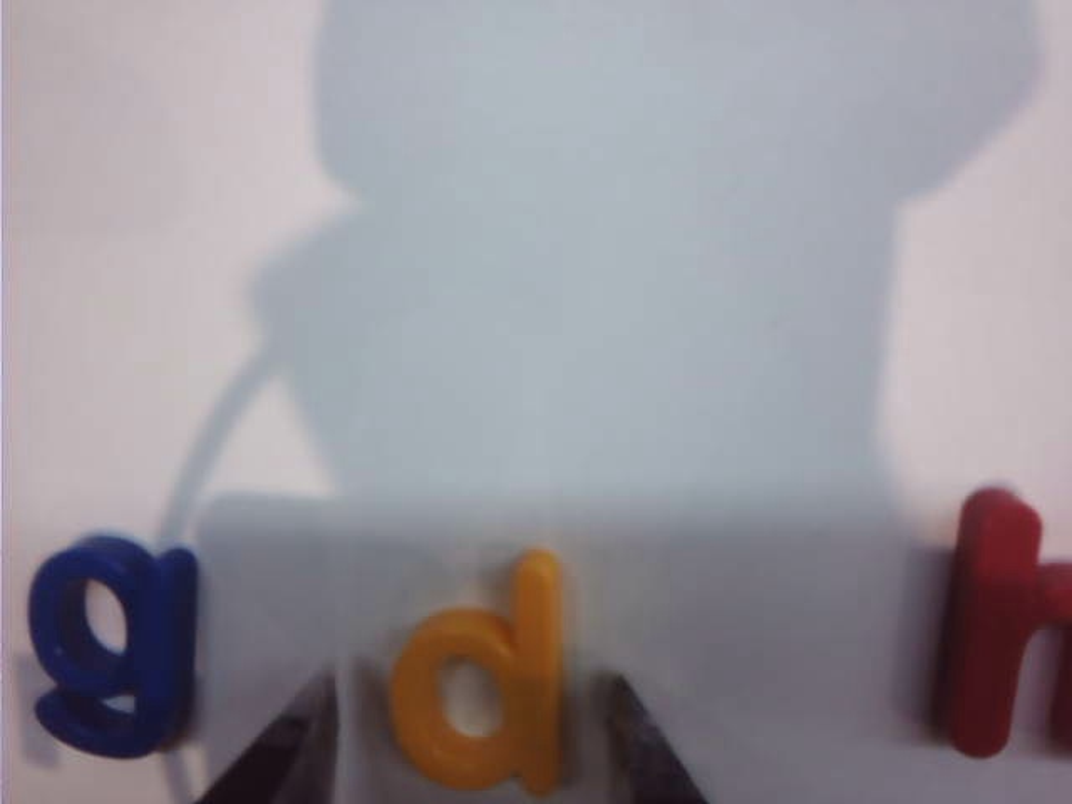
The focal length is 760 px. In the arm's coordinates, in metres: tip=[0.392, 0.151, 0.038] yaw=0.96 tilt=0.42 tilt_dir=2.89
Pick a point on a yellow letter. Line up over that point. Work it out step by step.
Yellow letter: pixel (523, 654)
Where the gripper would land: (476, 692)
Gap right in the picture ≈ 0.006 m
Gap up in the picture ≈ 0.008 m
Picture right, in the arm's axes = (cos(yaw), sin(yaw)) = (cos(0.96), sin(0.96)) = (0.574, 0.819)
Picture up, in the arm's axes = (-sin(yaw), cos(yaw)) = (-0.819, 0.574)
Move = gap right × picture right + gap up × picture up = 0.006 × (0.574, 0.819) + 0.008 × (-0.819, 0.574) = (-0.003, 0.010) m
New position = tip + move = (0.392, 0.151) + (-0.003, 0.010) = (0.389, 0.161) m
Distance to move = √((-0.003)² + 0.010²) = 0.010 m
Lined up already (within 0.02 m)? 0.010 < 0.02, so yes
